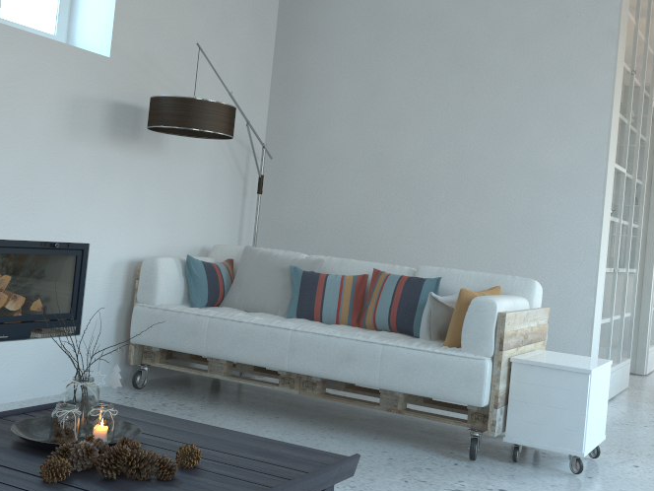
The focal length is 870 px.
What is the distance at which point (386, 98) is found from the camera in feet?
20.2

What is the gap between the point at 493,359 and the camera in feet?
13.4

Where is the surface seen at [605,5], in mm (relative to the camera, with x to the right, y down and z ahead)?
(1770, -1525, 5428)

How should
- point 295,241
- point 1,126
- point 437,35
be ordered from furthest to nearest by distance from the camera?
point 295,241
point 437,35
point 1,126

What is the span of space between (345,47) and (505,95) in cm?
129

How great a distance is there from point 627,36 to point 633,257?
5.82 ft

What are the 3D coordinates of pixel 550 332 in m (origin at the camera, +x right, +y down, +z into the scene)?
(1.42, 0.56, 5.54)

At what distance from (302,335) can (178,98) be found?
1403 mm

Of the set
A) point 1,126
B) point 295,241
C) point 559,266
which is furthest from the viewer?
point 295,241

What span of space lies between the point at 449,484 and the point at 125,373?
89.8 inches

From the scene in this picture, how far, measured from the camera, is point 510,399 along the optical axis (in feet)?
13.5

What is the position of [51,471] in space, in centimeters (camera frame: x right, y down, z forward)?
(-80, 65, 260)

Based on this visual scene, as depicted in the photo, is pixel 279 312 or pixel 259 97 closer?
pixel 279 312

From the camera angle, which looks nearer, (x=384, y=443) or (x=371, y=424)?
(x=384, y=443)

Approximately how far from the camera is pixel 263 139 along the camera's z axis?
6.20 m

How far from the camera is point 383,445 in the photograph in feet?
13.9

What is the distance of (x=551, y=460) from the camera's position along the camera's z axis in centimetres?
422

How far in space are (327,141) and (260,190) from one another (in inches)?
29.0

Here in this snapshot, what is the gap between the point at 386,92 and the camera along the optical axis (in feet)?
20.2

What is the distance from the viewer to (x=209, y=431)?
3.38 metres

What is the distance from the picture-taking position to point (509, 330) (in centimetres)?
409

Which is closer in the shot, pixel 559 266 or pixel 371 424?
pixel 371 424

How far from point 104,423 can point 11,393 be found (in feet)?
5.48
